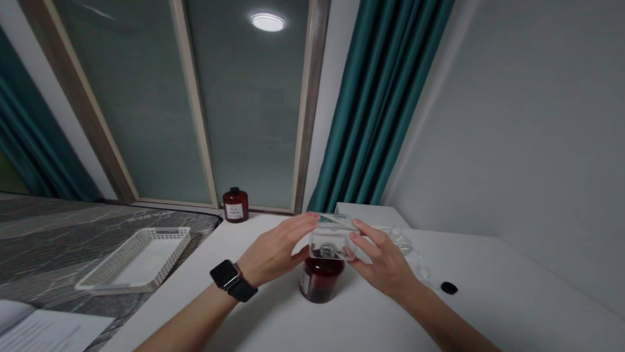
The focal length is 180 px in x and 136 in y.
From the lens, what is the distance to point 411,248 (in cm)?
52.4

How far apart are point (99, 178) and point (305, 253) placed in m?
2.585

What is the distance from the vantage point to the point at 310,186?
148.0 centimetres

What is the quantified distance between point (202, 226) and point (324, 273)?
2.327 ft

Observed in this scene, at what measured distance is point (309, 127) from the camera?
1.229 m

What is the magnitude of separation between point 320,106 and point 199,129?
3.178 ft

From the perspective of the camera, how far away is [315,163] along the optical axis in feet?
4.482

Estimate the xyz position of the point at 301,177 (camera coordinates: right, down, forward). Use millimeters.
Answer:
(-88, 12, 1440)

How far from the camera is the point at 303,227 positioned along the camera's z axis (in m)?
0.248

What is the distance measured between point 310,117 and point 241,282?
3.936 ft

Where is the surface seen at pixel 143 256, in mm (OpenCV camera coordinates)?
(-599, 380, 601)

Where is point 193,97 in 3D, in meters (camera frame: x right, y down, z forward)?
(-0.832, -0.722, 1.240)

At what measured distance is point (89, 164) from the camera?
5.287 feet

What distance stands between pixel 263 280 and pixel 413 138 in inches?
51.73

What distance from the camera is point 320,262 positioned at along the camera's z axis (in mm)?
316

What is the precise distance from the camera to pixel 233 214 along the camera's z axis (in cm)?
54.7

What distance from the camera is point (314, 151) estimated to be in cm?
132.2

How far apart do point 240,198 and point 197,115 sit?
3.927ft
